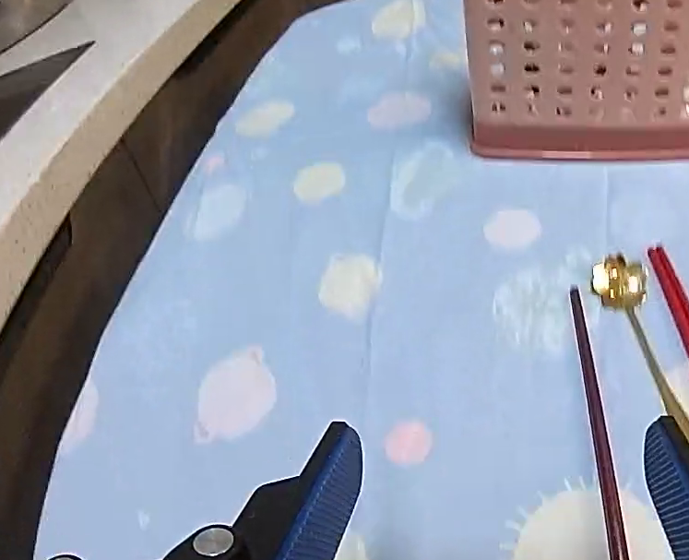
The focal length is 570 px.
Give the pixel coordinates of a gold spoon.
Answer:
(623, 280)

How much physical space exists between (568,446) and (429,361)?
7.3 centimetres

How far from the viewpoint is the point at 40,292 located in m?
0.354

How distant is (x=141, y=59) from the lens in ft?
1.477

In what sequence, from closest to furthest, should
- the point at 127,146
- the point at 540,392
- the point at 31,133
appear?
the point at 540,392, the point at 31,133, the point at 127,146

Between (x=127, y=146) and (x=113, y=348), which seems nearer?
(x=113, y=348)

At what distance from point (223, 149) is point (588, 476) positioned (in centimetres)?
32.6

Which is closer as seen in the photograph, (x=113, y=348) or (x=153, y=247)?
(x=113, y=348)

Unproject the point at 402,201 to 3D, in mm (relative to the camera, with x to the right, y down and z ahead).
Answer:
(33, -45, 321)

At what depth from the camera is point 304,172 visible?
0.362 m

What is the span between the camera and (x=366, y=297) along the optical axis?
28.2 cm

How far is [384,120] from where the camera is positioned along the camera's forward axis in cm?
38.0

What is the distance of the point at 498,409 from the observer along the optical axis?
22.5 centimetres

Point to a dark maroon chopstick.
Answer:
(610, 492)

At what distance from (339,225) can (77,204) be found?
8.73 inches

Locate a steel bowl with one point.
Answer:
(5,3)

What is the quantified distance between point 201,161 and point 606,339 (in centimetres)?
30.5

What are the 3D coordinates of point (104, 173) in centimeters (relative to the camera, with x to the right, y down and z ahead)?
(-20.2, -8.3, 43.3)

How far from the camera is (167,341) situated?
29.8 cm

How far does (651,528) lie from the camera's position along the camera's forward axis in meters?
0.174

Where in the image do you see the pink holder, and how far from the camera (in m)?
[610, 49], 0.258 m
